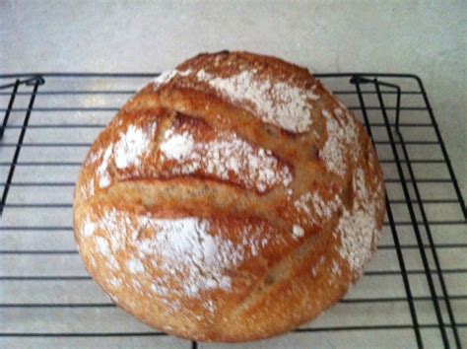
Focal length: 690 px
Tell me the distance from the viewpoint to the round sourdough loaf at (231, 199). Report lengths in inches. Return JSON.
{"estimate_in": 19.3}
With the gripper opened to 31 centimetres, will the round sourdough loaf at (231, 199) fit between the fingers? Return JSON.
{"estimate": true}
